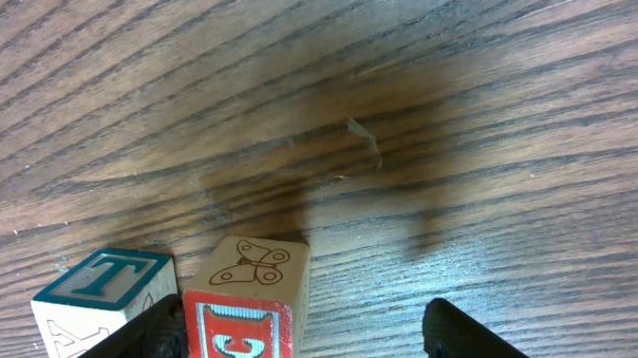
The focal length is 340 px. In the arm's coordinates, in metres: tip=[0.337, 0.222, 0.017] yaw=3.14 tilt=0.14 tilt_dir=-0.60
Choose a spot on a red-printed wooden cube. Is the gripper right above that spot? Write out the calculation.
Red-printed wooden cube: pixel (240, 322)
Going straight down, the gripper lands at: (315, 302)
Gap right in the image ≈ -0.018 m
Gap up in the image ≈ 0.004 m
Image right, in the arm's axes = (cos(yaw), sin(yaw)) = (cos(3.14), sin(3.14)) = (-1.000, 0.002)
Image up, in the arm's axes = (-sin(yaw), cos(yaw)) = (-0.002, -1.000)
Move = gap right × image right + gap up × image up = -0.018 × (-1.000, 0.002) + 0.004 × (-0.002, -1.000) = (0.018, -0.004) m
New position = tip + move = (0.337, 0.222) + (0.018, -0.004) = (0.355, 0.218) m
Distance to move = √(0.018² + (-0.004)²) = 0.018 m
Lined up (within 0.02 m)? 0.018 < 0.02, so yes
